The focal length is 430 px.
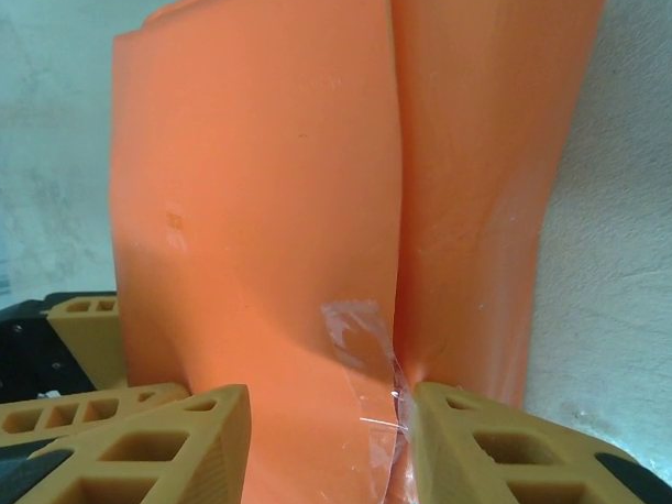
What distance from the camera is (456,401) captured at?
0.273ft

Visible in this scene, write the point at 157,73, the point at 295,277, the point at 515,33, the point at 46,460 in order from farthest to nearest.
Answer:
the point at 157,73 > the point at 295,277 > the point at 515,33 > the point at 46,460

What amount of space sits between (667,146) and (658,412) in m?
0.076

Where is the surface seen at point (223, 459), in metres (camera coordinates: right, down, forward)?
(-0.019, 0.036, 0.075)

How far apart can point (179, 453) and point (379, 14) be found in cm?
8.7

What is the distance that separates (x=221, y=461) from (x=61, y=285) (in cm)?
44.4

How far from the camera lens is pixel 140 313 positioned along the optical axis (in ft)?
0.562

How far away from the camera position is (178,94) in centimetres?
12.8

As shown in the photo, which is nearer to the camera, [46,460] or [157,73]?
[46,460]

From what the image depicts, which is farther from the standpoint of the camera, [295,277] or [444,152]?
[295,277]

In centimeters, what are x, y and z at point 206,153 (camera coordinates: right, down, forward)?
(-3.7, -2.8, 12.4)

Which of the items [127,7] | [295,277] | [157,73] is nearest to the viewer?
[295,277]

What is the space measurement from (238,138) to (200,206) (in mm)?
27

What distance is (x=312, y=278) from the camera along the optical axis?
0.351 feet

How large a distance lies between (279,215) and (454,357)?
0.054 meters

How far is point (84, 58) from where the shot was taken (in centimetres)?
31.2

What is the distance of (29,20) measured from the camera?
14.29 inches

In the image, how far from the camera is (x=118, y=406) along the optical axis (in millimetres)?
150

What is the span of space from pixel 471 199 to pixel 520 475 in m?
0.052

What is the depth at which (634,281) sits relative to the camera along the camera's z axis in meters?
0.125

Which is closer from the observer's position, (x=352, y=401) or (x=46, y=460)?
(x=46, y=460)

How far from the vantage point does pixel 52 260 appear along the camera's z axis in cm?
43.6

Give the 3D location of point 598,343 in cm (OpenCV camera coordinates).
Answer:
(8.1, 2.8, 13.5)
